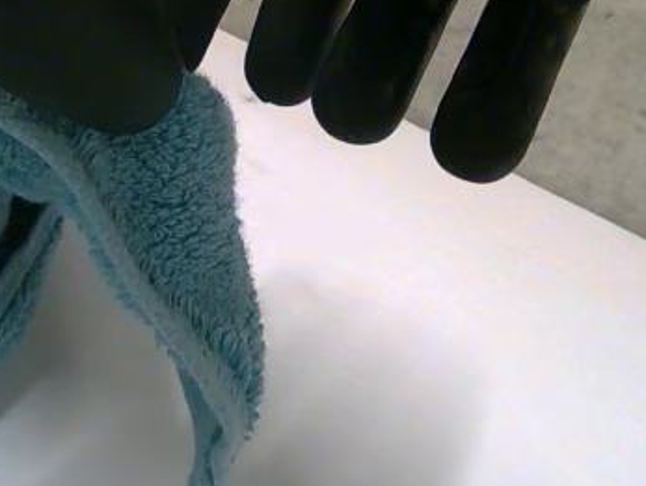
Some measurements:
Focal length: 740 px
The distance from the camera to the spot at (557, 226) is 21.5 inches.
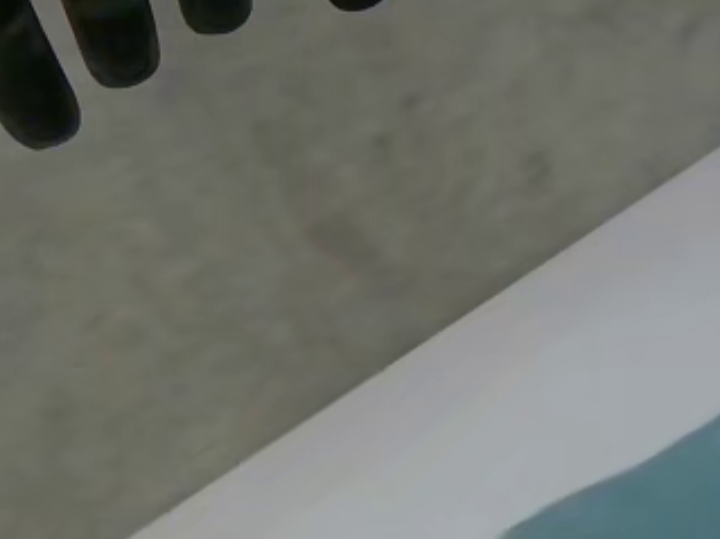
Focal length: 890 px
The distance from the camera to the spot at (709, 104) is 31.6 inches.
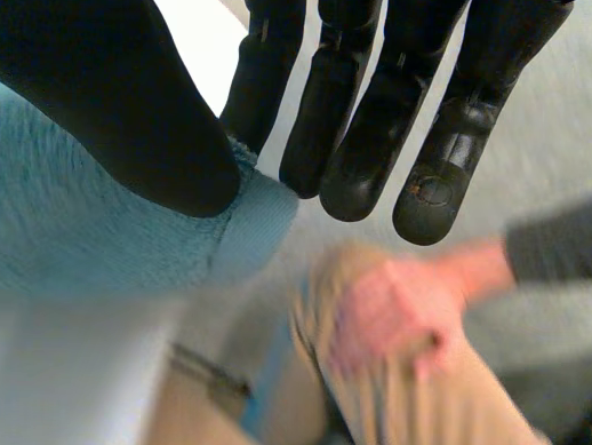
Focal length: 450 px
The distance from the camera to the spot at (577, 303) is 34.4 inches.
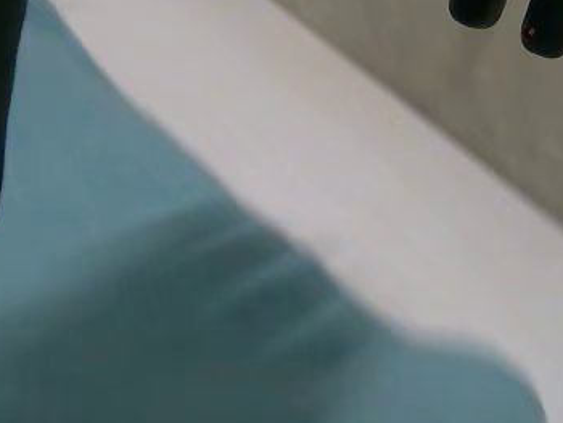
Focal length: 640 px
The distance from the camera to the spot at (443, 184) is 21.9 inches.
